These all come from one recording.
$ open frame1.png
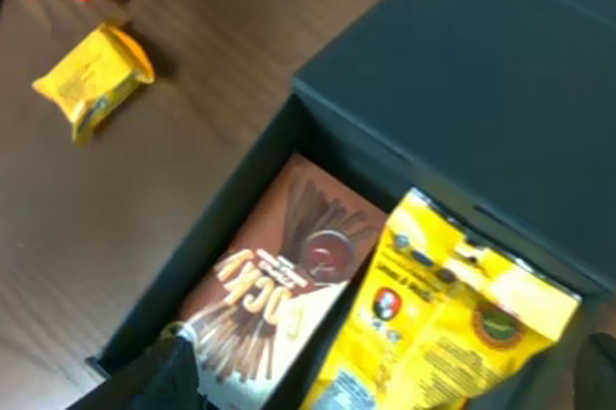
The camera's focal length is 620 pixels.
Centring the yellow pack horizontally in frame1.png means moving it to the right.
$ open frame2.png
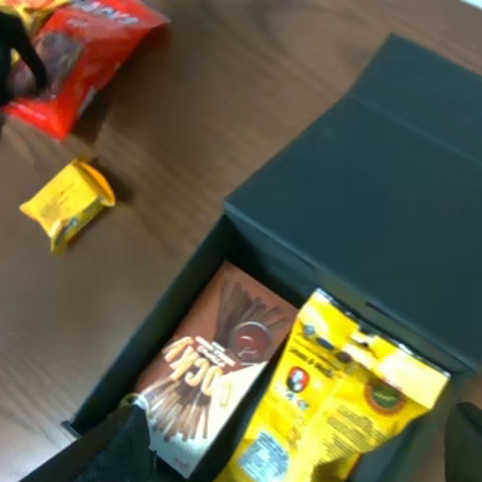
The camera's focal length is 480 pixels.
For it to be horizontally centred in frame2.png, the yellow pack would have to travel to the right.
